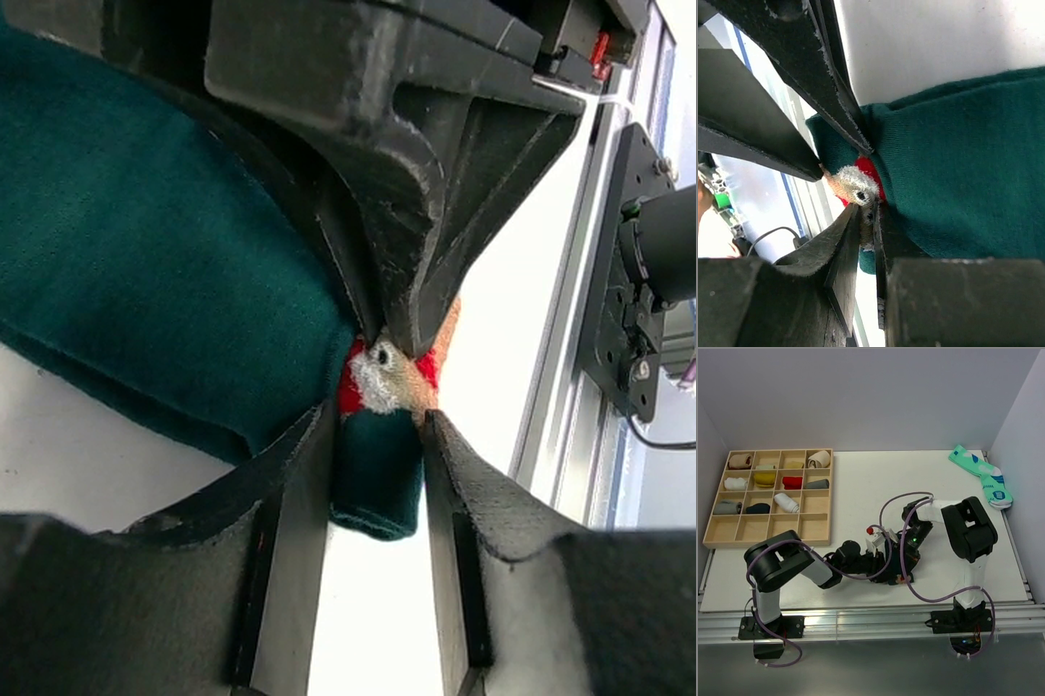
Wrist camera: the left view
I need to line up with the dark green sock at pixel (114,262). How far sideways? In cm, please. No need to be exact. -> left by 6 centimetres
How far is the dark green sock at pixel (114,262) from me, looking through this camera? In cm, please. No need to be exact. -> 13 centimetres
